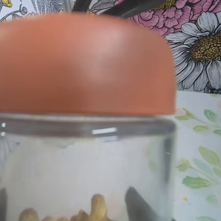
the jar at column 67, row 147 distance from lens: 13.2 centimetres
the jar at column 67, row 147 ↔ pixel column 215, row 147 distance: 44.6 centimetres
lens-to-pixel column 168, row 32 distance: 61.3 centimetres
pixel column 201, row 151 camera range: 45.7 centimetres
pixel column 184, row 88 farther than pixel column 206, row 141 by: 22.8 centimetres
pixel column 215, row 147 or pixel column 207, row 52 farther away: Pixel column 207, row 52
